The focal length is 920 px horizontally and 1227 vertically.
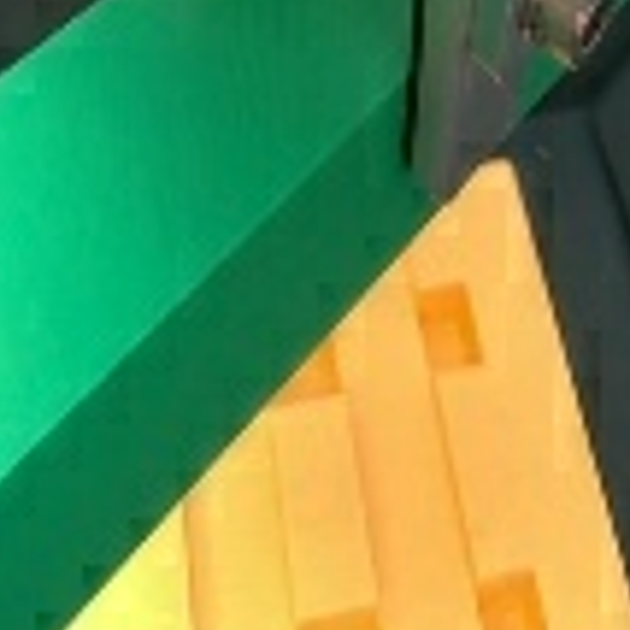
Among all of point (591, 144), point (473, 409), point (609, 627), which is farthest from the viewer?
point (591, 144)

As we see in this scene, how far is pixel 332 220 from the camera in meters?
0.142

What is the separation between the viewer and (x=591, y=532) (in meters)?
0.378

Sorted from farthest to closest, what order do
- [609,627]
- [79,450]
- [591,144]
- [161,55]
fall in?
1. [591,144]
2. [609,627]
3. [161,55]
4. [79,450]

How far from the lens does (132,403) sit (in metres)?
0.122

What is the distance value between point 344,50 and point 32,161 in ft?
0.159

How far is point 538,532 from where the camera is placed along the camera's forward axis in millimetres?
378

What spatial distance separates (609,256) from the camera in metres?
0.496

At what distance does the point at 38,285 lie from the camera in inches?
4.72

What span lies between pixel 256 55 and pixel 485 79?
0.115 ft

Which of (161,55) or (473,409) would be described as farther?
(473,409)

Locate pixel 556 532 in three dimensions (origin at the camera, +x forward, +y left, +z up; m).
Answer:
(0.378, -0.098, -0.066)

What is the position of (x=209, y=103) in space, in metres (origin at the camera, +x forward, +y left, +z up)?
(0.136, 0.016, 0.024)

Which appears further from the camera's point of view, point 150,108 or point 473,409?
point 473,409

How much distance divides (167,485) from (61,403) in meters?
0.030

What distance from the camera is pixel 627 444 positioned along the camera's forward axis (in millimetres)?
453

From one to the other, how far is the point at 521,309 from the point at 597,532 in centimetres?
8.2

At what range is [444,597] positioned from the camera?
37.6 centimetres

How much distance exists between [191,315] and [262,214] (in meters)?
0.014

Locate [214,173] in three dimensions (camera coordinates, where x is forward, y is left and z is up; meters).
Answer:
(0.130, 0.014, 0.015)

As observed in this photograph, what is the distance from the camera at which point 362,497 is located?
1.261 ft

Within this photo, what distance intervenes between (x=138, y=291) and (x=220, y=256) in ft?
0.038

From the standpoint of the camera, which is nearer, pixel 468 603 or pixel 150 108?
pixel 150 108
